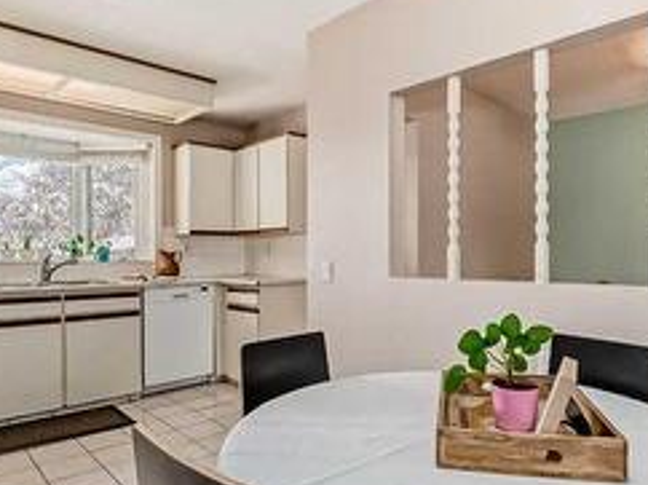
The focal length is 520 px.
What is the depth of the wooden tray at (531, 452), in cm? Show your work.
Edge pixels: (434, 427), (627, 442)
True span ≈ 36.6 cm
Span in pixels = √((627 - 434)² + (442 - 427)²) = 194 px
Distance = focal length · true span / span in pixels = 520 · 36.6 / 194 = 98.1 cm
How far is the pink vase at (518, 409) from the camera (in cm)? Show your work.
Edge pixels: (490, 398), (540, 398)
True span ≈ 10.7 cm
Span in pixels = 540 - 490 = 50 px
Distance = focal length · true span / span in pixels = 520 · 10.7 / 50 = 111.3 cm
